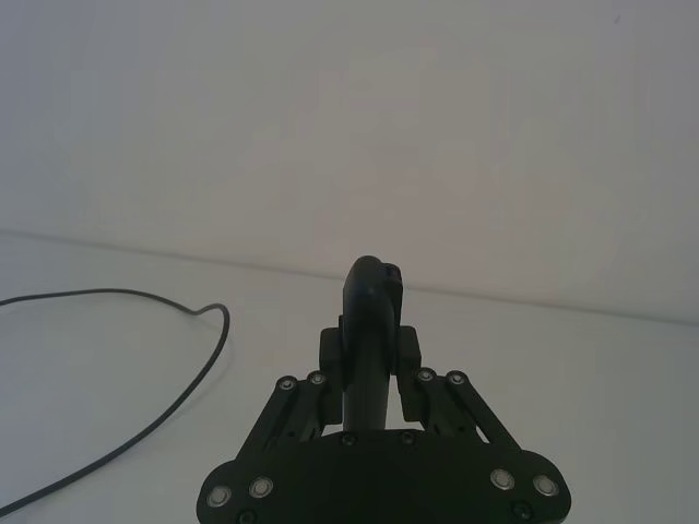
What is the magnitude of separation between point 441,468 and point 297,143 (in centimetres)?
45.6

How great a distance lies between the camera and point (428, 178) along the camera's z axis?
19.00 inches

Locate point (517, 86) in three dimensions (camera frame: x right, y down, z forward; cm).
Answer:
(16.2, -17.2, 41.8)

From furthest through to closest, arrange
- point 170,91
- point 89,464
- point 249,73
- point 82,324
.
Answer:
point 170,91
point 249,73
point 82,324
point 89,464

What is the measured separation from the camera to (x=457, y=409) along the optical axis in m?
0.137

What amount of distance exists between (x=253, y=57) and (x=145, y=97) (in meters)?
0.164

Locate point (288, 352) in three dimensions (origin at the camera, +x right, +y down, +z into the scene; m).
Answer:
(-0.060, 0.086, 0.411)

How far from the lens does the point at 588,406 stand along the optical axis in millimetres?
354

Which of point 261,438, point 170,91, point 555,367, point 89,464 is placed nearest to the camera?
point 261,438

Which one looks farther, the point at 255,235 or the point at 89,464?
the point at 255,235

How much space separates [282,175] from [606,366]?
40.7 cm

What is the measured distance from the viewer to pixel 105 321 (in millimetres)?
457

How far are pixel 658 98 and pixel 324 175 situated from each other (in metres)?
0.341

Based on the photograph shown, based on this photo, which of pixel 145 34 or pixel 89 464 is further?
pixel 145 34

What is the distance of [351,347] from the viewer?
0.514 ft

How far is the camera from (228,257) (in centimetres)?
60.8

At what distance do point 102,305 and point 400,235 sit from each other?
35.5cm

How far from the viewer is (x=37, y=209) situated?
0.680 m

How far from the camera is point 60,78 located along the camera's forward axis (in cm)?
56.4

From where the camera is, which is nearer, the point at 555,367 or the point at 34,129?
the point at 555,367

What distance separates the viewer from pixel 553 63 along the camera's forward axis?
1.315 feet

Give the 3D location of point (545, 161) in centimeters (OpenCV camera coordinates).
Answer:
(19.9, -10.4, 43.9)

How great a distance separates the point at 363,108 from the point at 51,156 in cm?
48.0
